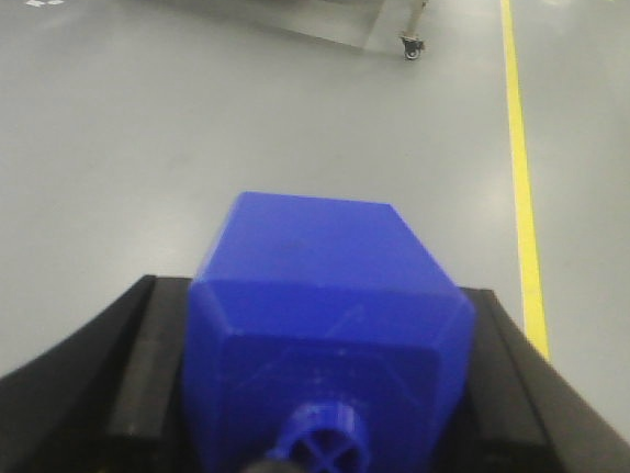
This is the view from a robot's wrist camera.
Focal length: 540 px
[request] What is the distance between the surface at column 123, row 364 and the spot seen at column 322, row 453, measured point to point in m?
[reply] 0.04m.
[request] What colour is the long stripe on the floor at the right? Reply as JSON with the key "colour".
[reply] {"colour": "yellow"}
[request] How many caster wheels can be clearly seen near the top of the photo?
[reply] One caster wheel can be clearly seen.
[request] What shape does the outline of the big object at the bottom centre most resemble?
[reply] Its outline most resembles a hexagon.
